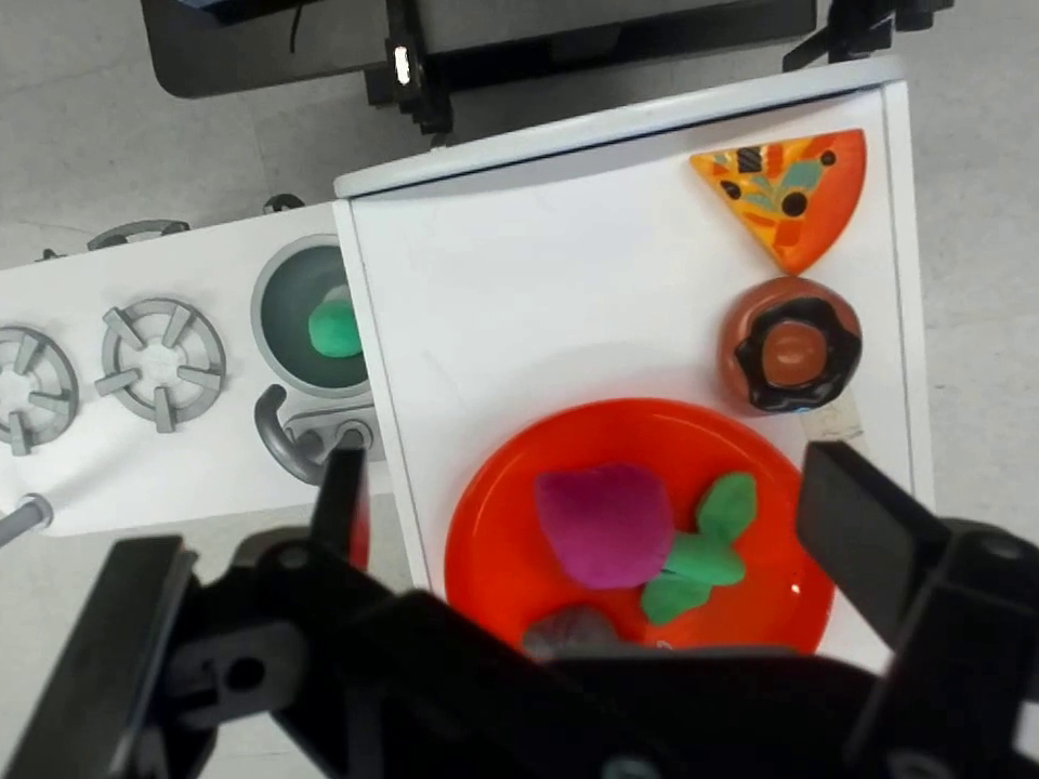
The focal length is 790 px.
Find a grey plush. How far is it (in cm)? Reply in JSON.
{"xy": [574, 631], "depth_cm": 37.9}
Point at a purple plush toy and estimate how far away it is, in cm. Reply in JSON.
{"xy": [607, 524], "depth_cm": 35.5}
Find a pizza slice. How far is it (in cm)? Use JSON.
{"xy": [797, 195], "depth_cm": 33.5}
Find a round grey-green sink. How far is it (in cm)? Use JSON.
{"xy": [285, 315], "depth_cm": 79.1}
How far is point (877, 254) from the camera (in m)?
0.350
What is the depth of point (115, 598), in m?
0.103
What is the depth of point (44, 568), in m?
1.417
